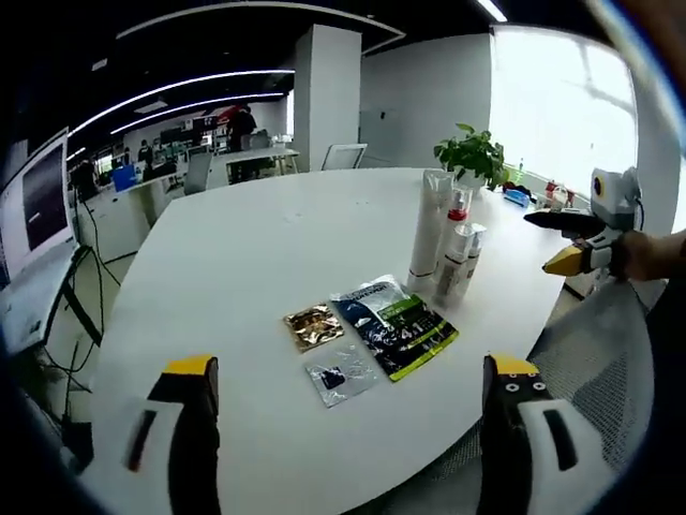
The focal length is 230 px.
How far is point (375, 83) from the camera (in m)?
2.91
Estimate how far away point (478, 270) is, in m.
0.40
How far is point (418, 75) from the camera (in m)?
2.28
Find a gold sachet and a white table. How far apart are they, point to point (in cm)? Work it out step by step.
Gold sachet: pixel (312, 324), depth ≈ 29.0 cm
White table: pixel (235, 267), depth ≈ 39.2 cm
Offset in the image plane ≈ 18.0 cm
Depth offset = 39.2 - 29.0 = 10.2 cm
Distance = √(offset in the image plane² + depth offset²) = √(18.0² + 10.2²) = 20.7 cm
